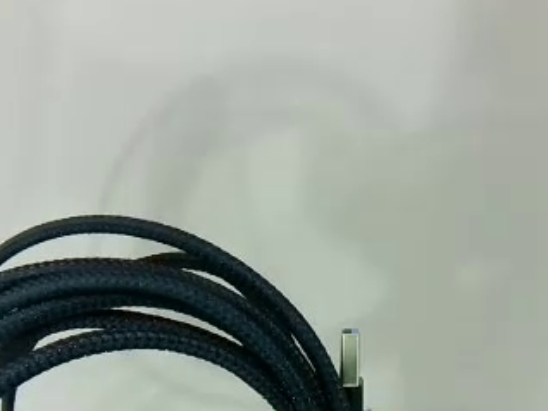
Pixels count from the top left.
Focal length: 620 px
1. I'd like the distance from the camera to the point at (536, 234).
about 223 mm
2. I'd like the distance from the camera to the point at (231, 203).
about 240 mm
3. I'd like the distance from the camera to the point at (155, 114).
about 240 mm
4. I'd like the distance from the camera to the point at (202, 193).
about 241 mm
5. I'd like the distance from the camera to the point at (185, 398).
about 253 mm
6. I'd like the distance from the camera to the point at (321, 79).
about 229 mm
